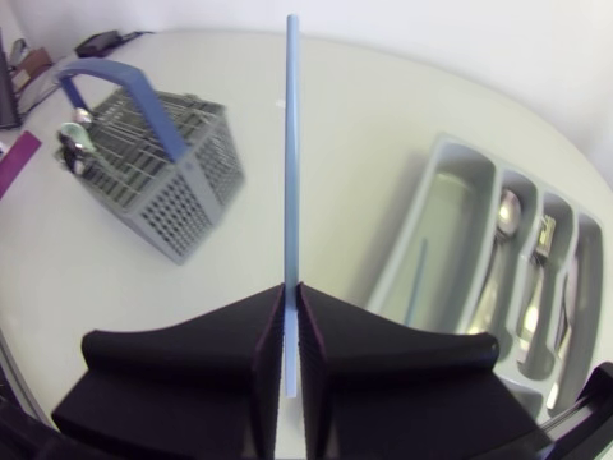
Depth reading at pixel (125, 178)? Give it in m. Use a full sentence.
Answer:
Seen from the camera, pixel (125, 178) lies at a depth of 0.229m.
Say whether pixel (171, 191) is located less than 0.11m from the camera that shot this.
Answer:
Nope.
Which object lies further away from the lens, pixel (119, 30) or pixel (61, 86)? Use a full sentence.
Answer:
Of the two, pixel (119, 30) and pixel (61, 86), the farther is pixel (119, 30).
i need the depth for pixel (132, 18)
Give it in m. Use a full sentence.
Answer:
Along the camera's viewing axis, pixel (132, 18) is 0.714m out.
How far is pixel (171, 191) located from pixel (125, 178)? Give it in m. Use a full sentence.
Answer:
The Euclidean distance from pixel (171, 191) to pixel (125, 178) measures 0.048m.
